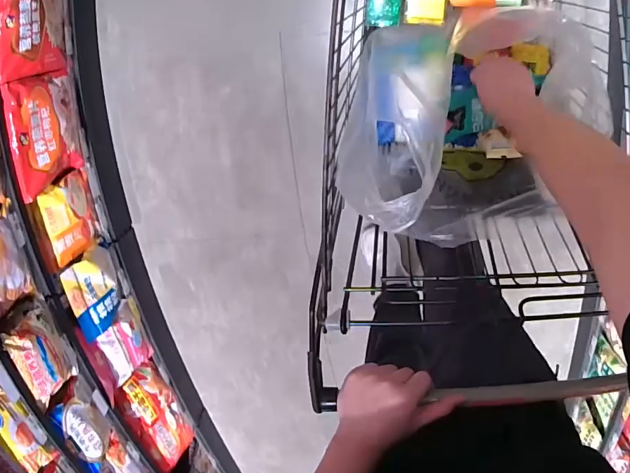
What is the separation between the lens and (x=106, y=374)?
51.55 inches

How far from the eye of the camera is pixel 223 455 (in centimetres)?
190.7

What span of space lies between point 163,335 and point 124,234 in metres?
0.451

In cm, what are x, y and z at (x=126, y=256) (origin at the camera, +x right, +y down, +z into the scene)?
(-67.4, 6.4, 142.6)

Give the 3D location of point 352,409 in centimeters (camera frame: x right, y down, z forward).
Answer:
(3.5, 19.2, 45.7)

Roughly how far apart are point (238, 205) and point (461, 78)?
2.758 feet

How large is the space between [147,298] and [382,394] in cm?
131.2

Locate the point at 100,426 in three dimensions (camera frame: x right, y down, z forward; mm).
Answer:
(-739, 583, 1185)

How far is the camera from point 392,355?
90.6cm

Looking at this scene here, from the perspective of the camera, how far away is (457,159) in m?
0.674

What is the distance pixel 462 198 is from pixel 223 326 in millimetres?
1171

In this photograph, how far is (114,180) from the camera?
1377mm

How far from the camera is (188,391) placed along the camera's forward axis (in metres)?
1.719

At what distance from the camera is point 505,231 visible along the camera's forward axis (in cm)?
53.6

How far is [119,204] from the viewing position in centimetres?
141.2

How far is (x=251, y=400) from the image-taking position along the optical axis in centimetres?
175.7
